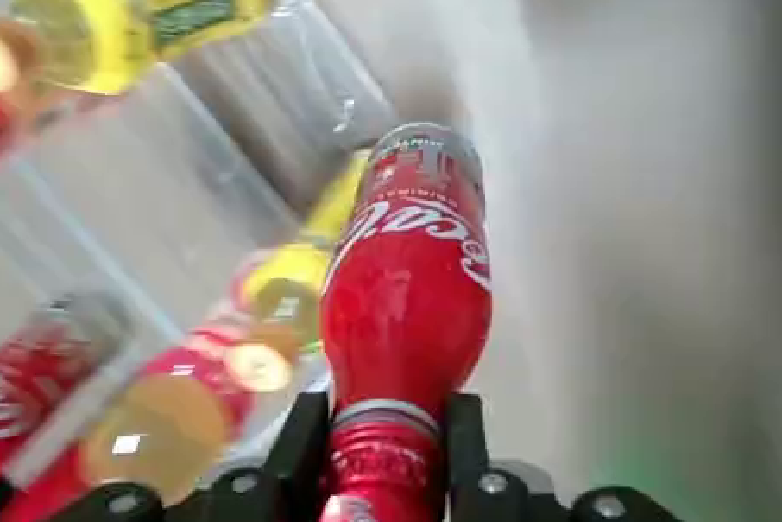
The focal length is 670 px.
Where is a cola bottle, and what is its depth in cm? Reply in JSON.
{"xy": [404, 320], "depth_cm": 16.3}
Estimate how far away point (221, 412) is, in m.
0.35
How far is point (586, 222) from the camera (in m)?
0.48
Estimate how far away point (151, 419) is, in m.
0.33
